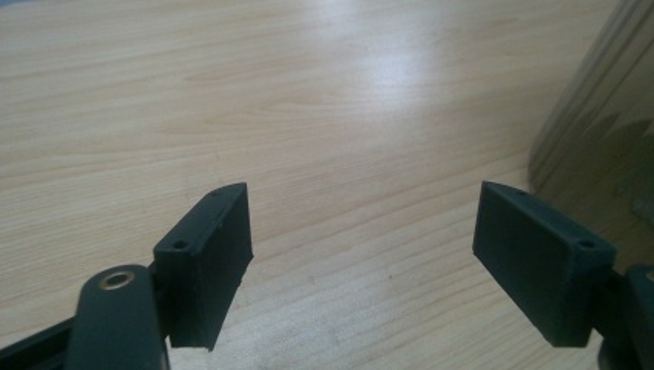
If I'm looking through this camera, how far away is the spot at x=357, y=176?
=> about 21.0 cm
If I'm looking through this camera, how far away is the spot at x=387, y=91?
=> about 26.1 cm
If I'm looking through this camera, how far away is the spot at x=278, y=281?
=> about 16.7 cm
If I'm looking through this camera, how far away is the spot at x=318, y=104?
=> about 25.0 cm
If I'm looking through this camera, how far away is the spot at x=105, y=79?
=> about 25.7 cm
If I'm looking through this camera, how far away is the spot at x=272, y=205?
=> about 19.4 cm
